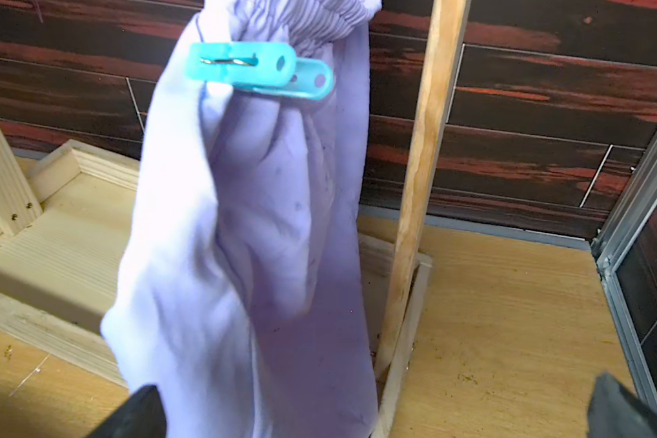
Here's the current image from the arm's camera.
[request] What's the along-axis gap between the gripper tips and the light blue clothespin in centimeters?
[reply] 8.3
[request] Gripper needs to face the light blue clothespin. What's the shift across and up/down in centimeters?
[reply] 3.9 left, then 4.5 up
